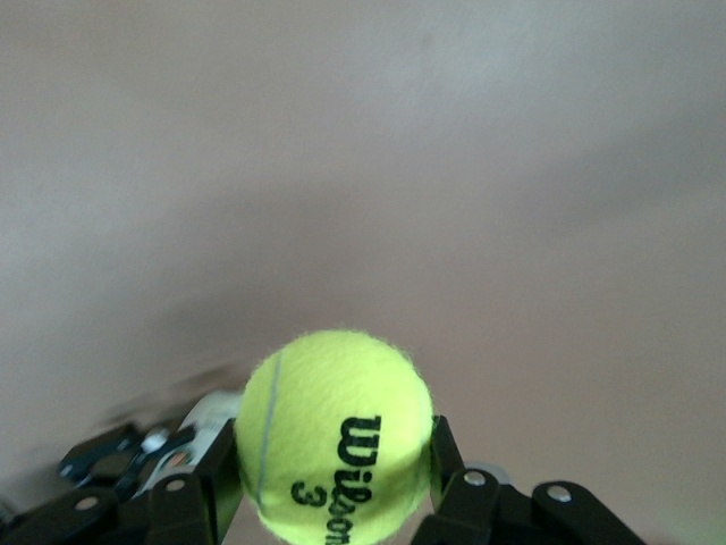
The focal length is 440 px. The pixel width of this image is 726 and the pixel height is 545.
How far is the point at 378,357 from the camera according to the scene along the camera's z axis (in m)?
0.14

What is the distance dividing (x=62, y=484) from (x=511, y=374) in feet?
1.71

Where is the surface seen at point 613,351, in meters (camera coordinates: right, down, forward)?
(0.273, 0.085, 0.480)

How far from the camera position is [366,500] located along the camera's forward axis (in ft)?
0.41

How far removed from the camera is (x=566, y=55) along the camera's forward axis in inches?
15.32

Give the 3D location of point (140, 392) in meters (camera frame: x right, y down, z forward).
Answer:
(-0.241, 0.126, 0.467)

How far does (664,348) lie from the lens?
0.48 m

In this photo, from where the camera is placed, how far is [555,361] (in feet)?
1.58

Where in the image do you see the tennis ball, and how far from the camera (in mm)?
[336, 437], 125 mm

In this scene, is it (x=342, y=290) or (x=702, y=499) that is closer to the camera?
(x=342, y=290)

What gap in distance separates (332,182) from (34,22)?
27.7 cm

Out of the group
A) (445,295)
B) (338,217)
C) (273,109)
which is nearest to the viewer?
(273,109)

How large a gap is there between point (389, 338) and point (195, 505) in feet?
1.20

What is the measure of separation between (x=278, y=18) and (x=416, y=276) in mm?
263

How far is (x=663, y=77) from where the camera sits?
39.9cm

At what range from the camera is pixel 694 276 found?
1.505ft

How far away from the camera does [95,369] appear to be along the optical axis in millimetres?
456

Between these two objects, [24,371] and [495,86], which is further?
[24,371]
